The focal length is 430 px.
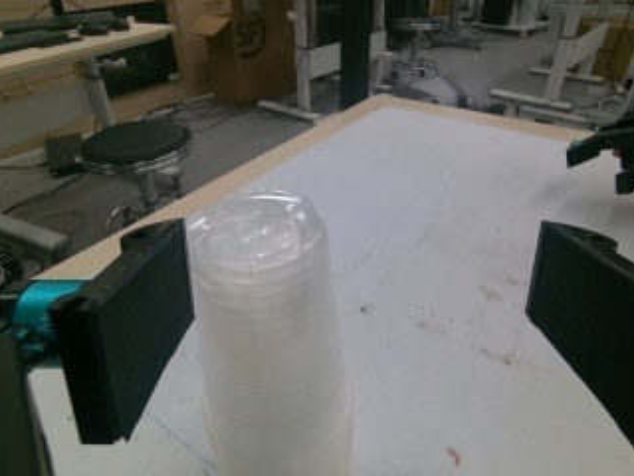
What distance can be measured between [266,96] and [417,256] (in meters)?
2.589

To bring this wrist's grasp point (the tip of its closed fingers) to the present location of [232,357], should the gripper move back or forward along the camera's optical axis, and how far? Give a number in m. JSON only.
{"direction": "forward", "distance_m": 0.035}

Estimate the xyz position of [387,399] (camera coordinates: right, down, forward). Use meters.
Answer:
(0.049, 0.113, 0.298)

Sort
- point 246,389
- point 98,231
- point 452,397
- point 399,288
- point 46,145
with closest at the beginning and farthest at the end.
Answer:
point 246,389 < point 452,397 < point 399,288 < point 98,231 < point 46,145

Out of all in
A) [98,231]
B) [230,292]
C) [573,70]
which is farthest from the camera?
[573,70]

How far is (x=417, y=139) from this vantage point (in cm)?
67.9

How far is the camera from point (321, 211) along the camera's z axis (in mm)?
505

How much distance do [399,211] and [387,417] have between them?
0.878 feet

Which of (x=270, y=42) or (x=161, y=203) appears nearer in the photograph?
(x=161, y=203)

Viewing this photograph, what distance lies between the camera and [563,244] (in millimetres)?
91

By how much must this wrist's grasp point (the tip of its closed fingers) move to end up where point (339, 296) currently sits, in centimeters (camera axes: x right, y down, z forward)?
(1.0, 4.5, 27.3)

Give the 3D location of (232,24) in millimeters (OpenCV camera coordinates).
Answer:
(-475, -1203, 2424)

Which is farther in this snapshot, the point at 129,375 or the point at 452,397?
the point at 452,397

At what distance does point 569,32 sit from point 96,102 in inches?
98.19

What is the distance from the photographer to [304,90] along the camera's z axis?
2.404 meters

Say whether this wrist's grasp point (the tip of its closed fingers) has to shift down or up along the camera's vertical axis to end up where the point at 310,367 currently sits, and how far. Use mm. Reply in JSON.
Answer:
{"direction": "down", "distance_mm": 40}

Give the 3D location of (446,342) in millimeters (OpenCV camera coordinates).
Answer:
(103, 82, 339)

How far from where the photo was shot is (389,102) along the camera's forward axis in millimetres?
889

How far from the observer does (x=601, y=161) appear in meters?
0.607

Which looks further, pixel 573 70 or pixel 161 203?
pixel 573 70

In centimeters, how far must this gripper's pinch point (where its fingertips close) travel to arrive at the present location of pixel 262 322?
4.4

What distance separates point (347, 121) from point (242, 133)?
168.8cm

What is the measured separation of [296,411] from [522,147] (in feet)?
2.024

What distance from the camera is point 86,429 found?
0.226ft

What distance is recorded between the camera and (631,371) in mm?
72

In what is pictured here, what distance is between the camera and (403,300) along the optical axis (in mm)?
379

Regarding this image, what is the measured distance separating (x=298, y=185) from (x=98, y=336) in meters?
0.501
